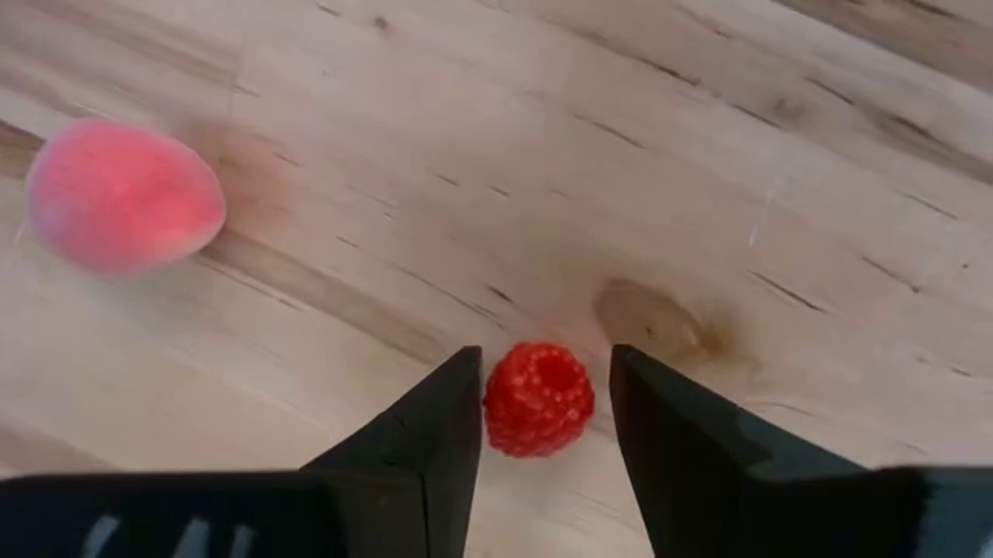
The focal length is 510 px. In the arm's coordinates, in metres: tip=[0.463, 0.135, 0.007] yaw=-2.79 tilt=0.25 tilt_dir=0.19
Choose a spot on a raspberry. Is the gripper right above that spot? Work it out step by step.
Raspberry: at (539, 399)
Where the gripper would land: (555, 366)
Gap right in the image ~ -0.001 m
Gap up in the image ~ -0.004 m
Image right, in the arm's axes = (cos(yaw), sin(yaw)) = (cos(-2.79), sin(-2.79)) = (-0.939, -0.344)
Image up, in the arm's axes = (-sin(yaw), cos(yaw)) = (0.344, -0.939)
Move = gap right * image right + gap up * image up = -0.001 * (-0.939, -0.344) + (-0.004) * (0.344, -0.939) = (0.000, 0.004) m
Goal = tip + move = (0.463, 0.135) + (0.000, 0.004) = (0.463, 0.139) m
Length of the move = sqrt(0.000**2 + 0.004**2) = 0.004 m
Lined up (within 0.02 m)? 0.004 < 0.02, so yes
